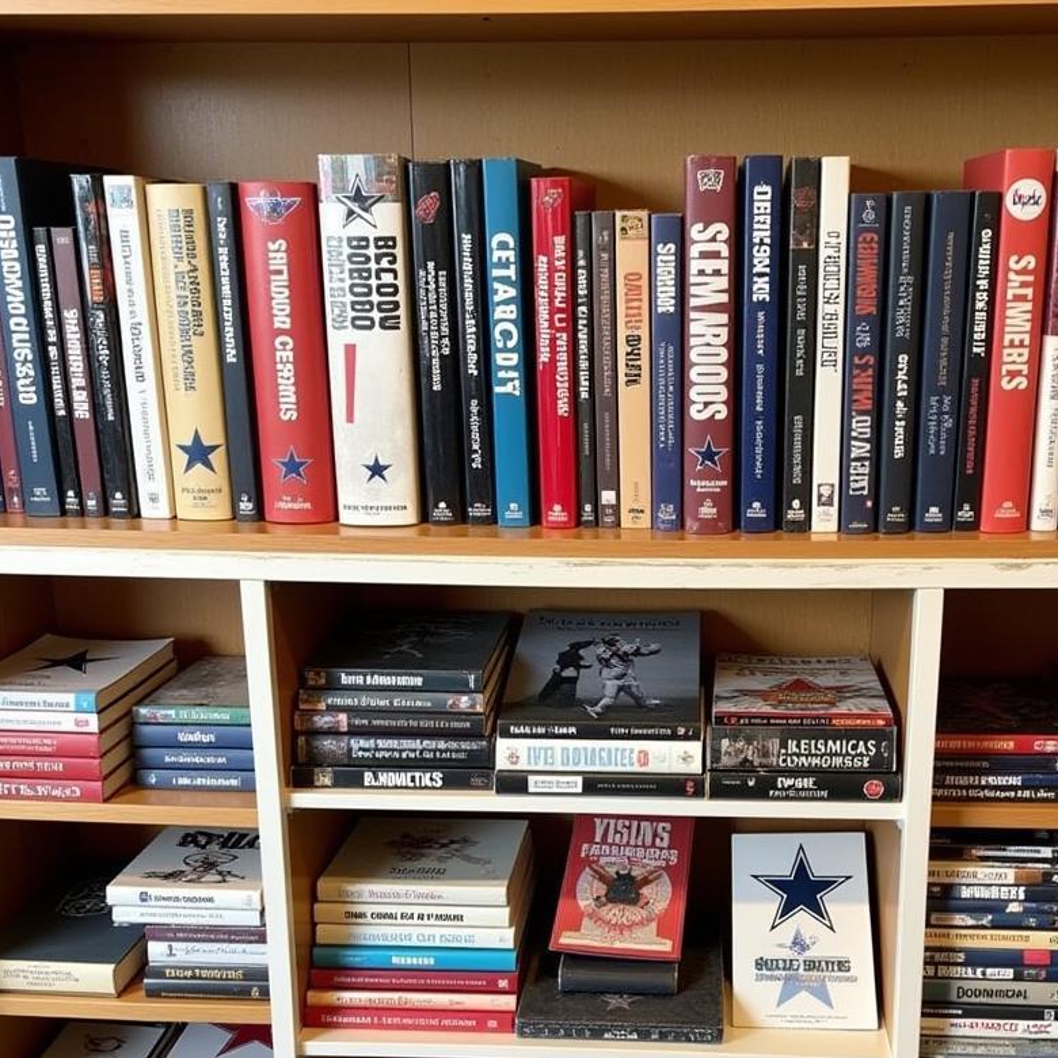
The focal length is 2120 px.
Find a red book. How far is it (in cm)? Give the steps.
Pixel: (1015, 327)
Edges: (1004, 532), (1020, 149)
Apparent span = √((1020 − 1004)² + (532 − 149)²) = 383 px
Physical span ≈ 23.5 cm
Depth = focal length × physical span ÷ apparent span = 2120 × 23.5 ÷ 383 = 130.1 cm
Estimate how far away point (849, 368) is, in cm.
131.5
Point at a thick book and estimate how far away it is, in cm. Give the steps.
Pixel: (710, 343)
Edges: (707, 532), (712, 155)
Apparent span = √((712 − 707)² + (532 − 155)²) = 377 px
Physical span ≈ 23.4 cm
Depth = focal length × physical span ÷ apparent span = 2120 × 23.4 ÷ 377 = 131.6 cm
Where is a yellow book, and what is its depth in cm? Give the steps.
Pixel: (190, 350)
Edges: (174, 183), (204, 520)
Apparent span = √((204 − 174)² + (520 − 183)²) = 338 px
Physical span ≈ 21.4 cm
Depth = focal length × physical span ÷ apparent span = 2120 × 21.4 ÷ 338 = 134.2 cm
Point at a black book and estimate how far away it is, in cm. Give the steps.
Pixel: (802, 341)
Edges: (795, 529), (805, 160)
Apparent span = √((805 − 795)² + (529 − 160)²) = 369 px
Physical span ≈ 22.8 cm
Depth = focal length × physical span ÷ apparent span = 2120 × 22.8 ÷ 369 = 131.0 cm
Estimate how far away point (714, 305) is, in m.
1.308
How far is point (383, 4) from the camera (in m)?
1.250
